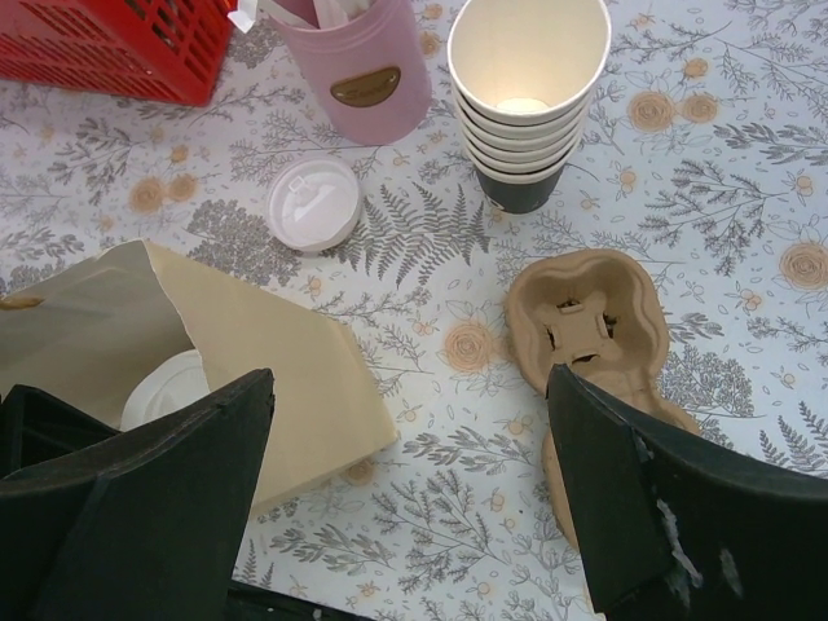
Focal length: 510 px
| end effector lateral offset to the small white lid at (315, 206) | Left 9 centimetres |
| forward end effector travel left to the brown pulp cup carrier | 18 centimetres |
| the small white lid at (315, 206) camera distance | 47 centimetres |
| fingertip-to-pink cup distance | 31 centimetres |
